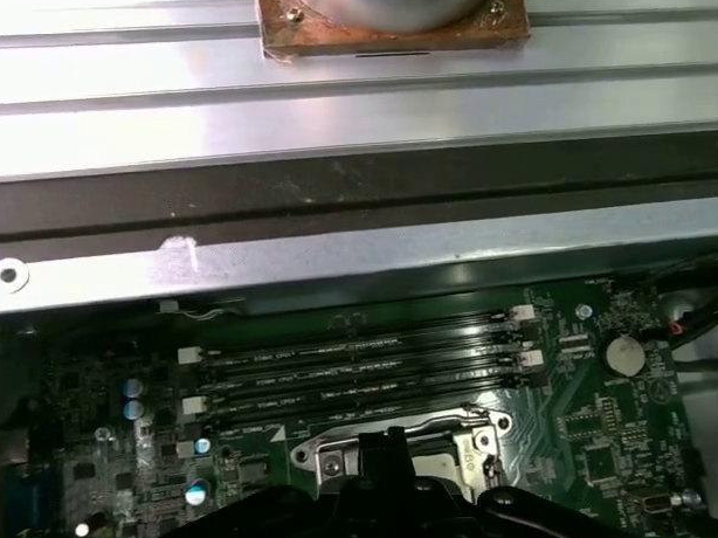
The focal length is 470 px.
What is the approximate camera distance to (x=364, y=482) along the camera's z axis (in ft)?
0.362

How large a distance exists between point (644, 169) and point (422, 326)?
0.491 ft

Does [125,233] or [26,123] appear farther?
[26,123]

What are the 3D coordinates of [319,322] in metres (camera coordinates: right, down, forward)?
(-0.018, 0.025, 0.214)

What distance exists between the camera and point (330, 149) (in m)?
0.252

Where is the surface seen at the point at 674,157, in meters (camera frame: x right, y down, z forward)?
(0.054, -0.019, 0.078)

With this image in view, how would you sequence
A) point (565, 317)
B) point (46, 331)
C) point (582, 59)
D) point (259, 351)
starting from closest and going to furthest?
point (46, 331) < point (259, 351) < point (565, 317) < point (582, 59)

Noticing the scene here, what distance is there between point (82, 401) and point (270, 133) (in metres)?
0.157

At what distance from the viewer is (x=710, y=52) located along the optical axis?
0.963 ft

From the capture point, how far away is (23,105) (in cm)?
23.5

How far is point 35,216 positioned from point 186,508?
0.560 ft

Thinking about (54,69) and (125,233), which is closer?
(125,233)

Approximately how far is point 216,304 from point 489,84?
0.200 meters

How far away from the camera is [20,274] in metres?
0.064

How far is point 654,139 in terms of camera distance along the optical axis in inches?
3.09

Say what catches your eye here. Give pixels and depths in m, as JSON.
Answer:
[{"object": "socket", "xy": [440, 466], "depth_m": 0.203}, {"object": "case wall", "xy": [335, 259], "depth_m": 0.069}]

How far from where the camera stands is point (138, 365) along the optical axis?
202 millimetres

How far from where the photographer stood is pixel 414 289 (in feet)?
0.652
